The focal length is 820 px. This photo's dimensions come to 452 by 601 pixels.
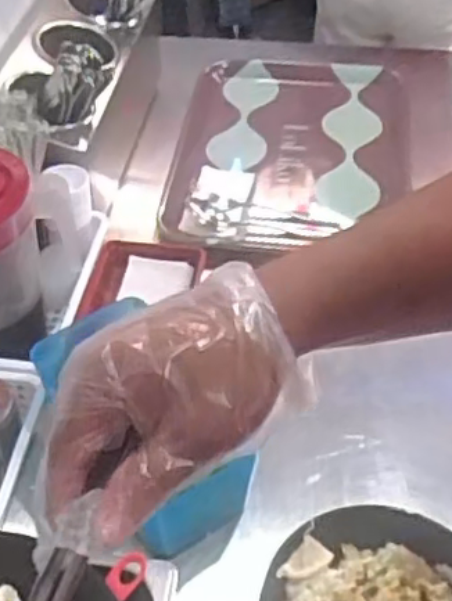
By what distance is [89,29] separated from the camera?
1.076 metres

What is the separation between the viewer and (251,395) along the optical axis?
35.2 centimetres

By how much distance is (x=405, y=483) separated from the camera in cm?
134.5

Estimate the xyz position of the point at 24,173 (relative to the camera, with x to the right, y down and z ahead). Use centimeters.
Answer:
(-19.5, -12.3, 78.2)

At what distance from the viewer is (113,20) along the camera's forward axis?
1.093 m

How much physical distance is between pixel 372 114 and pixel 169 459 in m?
0.928

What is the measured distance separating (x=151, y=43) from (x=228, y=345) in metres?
1.031

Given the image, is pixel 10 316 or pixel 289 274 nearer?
pixel 289 274

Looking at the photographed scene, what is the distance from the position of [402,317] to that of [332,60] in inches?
36.93

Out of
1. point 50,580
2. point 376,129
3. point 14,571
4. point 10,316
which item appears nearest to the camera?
point 50,580

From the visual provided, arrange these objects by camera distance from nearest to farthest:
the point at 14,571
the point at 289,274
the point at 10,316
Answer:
the point at 289,274 → the point at 14,571 → the point at 10,316

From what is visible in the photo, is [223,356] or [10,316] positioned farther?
[10,316]

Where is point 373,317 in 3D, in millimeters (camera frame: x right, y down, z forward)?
(71, 8, 402)

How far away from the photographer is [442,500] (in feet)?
4.398

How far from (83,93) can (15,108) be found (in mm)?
103

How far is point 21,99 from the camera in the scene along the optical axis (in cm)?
84.3

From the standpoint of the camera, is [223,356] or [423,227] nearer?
[223,356]

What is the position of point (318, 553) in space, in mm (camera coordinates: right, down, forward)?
(73, 202, 660)

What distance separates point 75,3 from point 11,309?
50.8cm

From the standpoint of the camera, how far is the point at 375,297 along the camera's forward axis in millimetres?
396

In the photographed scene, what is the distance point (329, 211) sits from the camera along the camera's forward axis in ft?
3.468

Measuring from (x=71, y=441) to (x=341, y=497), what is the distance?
106.8cm

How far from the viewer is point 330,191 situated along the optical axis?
1.074 m
